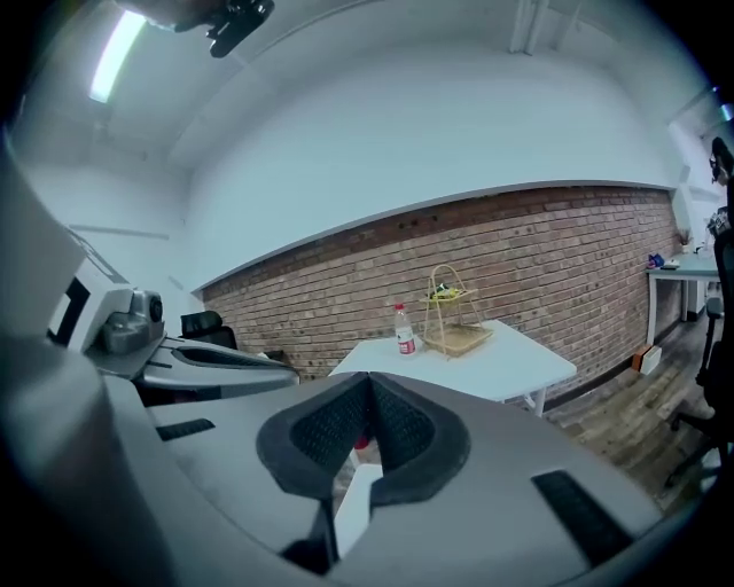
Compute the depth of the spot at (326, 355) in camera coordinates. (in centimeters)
113.9 cm.
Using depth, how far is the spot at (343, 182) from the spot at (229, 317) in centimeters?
162.9 cm.
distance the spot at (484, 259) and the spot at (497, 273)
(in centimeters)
10.4 cm.
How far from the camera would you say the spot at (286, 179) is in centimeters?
101.0 cm.
